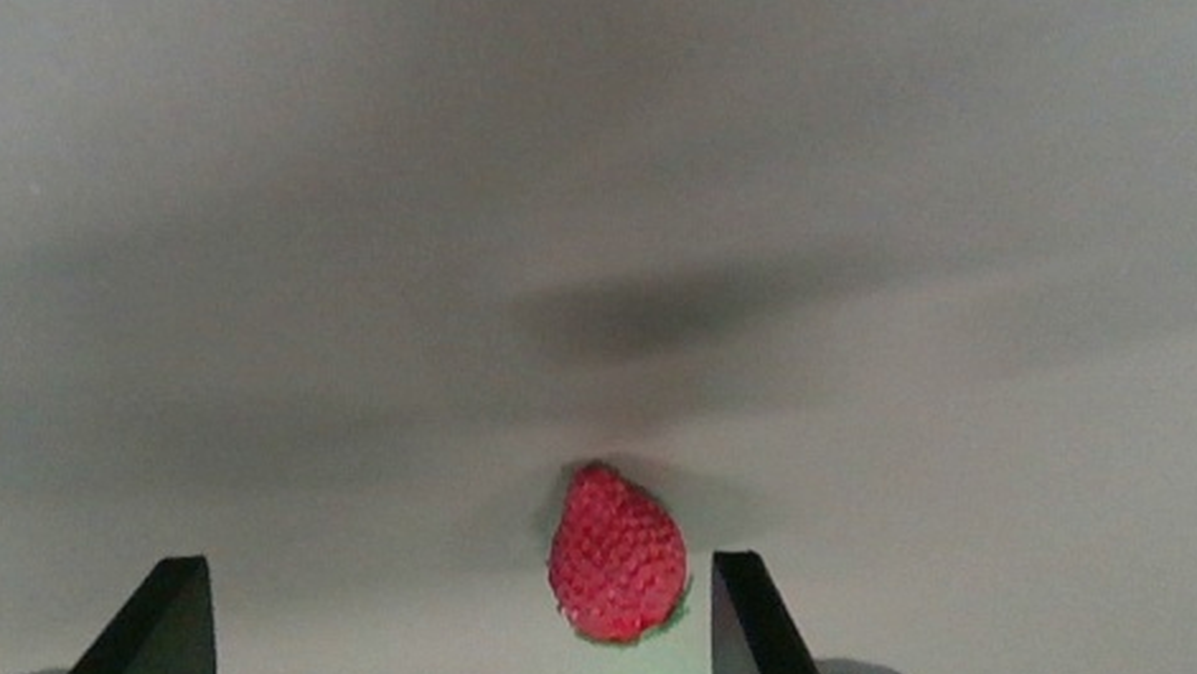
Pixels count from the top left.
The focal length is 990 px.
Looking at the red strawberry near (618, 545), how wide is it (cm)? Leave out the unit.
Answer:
2.9
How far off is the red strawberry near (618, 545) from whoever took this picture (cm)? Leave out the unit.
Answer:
20.6
